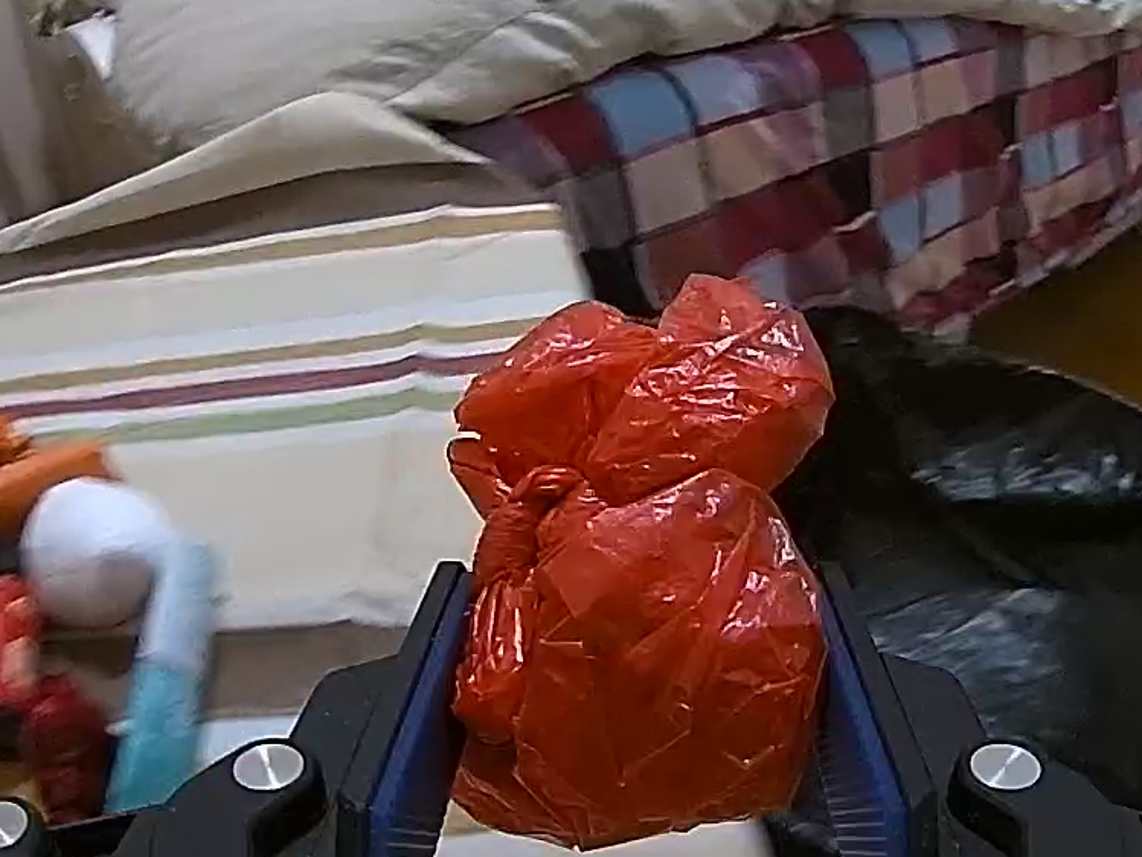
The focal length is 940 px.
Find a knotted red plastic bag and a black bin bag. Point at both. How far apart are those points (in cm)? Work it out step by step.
Knotted red plastic bag: pixel (642, 664), depth ≈ 9.5 cm
Black bin bag: pixel (1032, 540), depth ≈ 41.4 cm
Difference across the image ≈ 19.3 cm
Depth difference = 41.4 - 9.5 = 31.9 cm
Distance = √(difference across the image² + depth difference²) = √(19.3² + 31.9²) = 37.3 cm
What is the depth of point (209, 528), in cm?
27.1
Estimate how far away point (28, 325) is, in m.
0.386
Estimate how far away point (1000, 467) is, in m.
0.429
